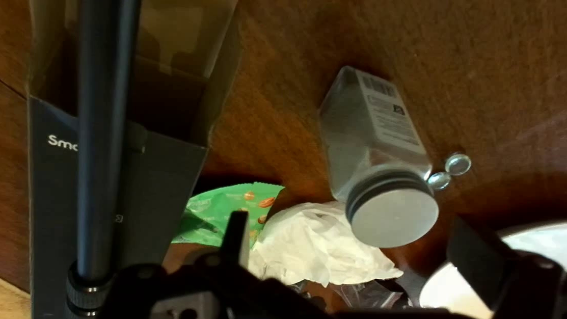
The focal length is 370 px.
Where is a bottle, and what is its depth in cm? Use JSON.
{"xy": [377, 159], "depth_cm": 18.3}
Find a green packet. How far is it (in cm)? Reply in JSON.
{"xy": [250, 197], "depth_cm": 31.3}
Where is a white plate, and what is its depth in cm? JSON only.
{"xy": [565, 241], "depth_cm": 37.6}
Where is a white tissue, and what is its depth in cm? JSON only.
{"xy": [307, 247], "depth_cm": 34.2}
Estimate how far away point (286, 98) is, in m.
0.255
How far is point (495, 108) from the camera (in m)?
0.269
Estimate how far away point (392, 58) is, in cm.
23.8
